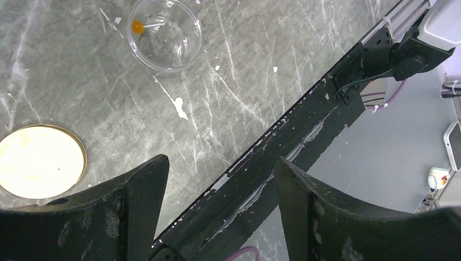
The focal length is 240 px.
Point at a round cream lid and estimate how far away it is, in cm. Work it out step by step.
Pixel: (38, 161)
Endpoints: (43, 124), (43, 198)
Size in the image = 198 - 124 = 74 px
Actual size: about 8.4 cm
Distance = focal length * actual size / size in the image = 240 * 8.4 / 74 = 27.2 cm
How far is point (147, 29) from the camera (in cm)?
30.5
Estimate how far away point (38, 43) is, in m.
0.257
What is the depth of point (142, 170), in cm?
11.0
